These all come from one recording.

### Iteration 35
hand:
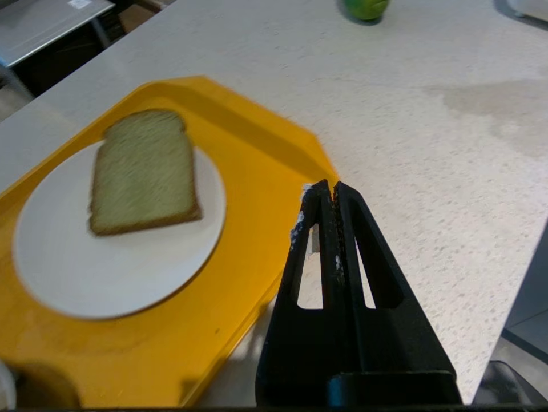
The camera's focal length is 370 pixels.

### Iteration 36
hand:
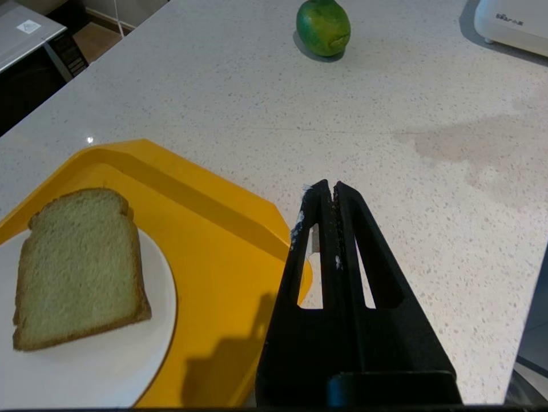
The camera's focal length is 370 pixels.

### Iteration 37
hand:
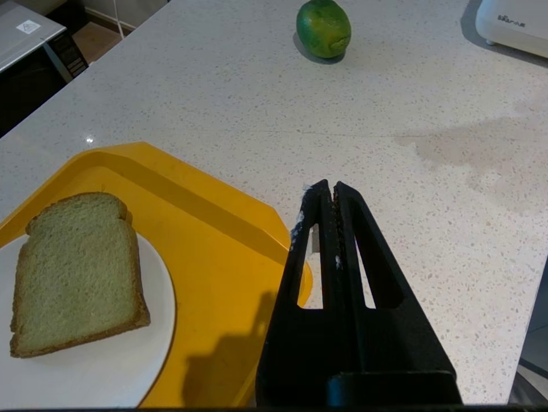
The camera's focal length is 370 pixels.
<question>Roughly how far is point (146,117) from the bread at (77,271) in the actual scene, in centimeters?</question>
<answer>Roughly 21.3 cm.</answer>
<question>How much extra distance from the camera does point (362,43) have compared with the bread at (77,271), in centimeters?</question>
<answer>About 17.8 cm further away.</answer>
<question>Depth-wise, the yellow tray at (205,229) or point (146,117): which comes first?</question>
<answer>The yellow tray at (205,229), I think.</answer>
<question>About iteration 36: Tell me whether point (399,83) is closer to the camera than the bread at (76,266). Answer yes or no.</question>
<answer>No</answer>
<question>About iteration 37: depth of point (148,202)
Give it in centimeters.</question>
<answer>That's 40.3 cm.</answer>
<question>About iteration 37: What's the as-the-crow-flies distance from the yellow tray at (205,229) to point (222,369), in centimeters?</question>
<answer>Looks like 13.6 cm.</answer>
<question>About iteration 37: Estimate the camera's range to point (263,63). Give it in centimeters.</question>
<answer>About 50.7 cm.</answer>
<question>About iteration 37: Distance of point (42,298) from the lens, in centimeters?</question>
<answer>Around 33.0 cm.</answer>
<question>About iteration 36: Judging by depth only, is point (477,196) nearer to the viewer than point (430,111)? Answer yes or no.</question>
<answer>Yes</answer>
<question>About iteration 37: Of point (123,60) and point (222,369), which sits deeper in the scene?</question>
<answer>My answer is point (123,60).</answer>
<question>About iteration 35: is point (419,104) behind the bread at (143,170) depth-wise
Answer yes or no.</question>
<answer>Yes</answer>
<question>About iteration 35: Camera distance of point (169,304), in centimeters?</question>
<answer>I'd say 34.8 cm.</answer>
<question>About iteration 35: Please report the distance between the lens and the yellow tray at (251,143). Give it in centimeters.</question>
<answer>Its depth is about 43.5 cm.</answer>
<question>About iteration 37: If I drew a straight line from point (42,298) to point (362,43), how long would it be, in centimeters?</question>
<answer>It's about 48.9 cm.</answer>
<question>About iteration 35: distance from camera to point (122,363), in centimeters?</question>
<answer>Depth: 32.5 cm.</answer>
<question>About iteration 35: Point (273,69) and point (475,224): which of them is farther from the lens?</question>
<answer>Point (273,69) lies farther out.</answer>
